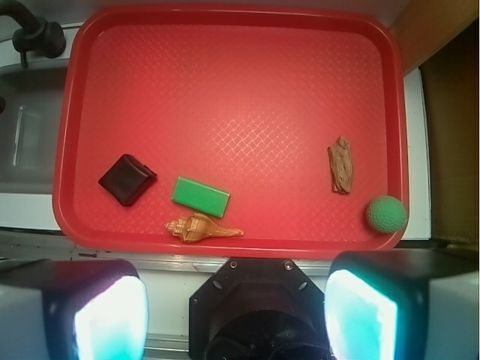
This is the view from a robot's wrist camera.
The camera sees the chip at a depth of two hundred ninety-two millimetres.
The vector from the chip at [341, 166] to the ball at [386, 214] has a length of seventy-two millimetres.
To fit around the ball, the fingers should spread forty-three millimetres.
